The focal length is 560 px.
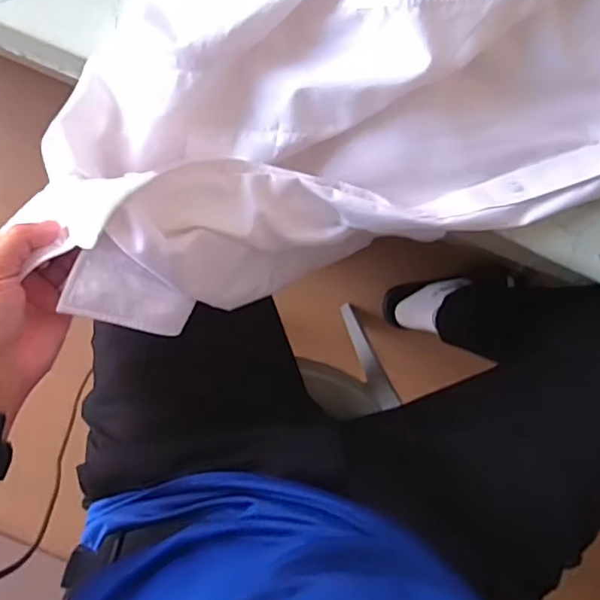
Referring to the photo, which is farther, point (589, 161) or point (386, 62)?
point (589, 161)

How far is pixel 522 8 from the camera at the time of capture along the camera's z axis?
437mm

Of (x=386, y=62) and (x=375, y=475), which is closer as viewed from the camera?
(x=386, y=62)

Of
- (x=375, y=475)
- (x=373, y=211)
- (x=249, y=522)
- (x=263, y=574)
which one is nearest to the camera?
(x=263, y=574)

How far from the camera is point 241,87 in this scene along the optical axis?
17.95 inches

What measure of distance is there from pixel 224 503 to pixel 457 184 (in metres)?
0.330

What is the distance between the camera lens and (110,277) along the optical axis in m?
0.411

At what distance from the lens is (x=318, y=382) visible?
2.054ft

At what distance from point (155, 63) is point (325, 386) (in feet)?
1.228

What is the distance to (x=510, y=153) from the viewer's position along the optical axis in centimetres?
50.3

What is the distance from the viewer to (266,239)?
1.552 ft

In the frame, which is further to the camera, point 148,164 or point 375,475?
point 375,475

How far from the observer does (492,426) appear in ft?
2.184

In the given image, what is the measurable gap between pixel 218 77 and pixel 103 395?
29.7cm

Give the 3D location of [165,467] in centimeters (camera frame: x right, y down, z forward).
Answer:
(-11.5, 13.6, 48.2)

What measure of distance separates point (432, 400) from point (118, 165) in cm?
43.1

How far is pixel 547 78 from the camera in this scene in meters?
0.486

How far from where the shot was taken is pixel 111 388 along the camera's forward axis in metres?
0.502

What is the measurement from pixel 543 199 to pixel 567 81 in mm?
103

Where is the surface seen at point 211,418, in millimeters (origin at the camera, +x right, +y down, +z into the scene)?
(-76, 94, 476)

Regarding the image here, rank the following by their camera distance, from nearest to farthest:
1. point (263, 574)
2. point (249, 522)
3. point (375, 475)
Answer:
point (263, 574), point (249, 522), point (375, 475)

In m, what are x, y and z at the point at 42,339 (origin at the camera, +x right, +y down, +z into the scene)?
(-0.191, 0.027, 0.402)

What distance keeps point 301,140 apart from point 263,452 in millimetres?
258
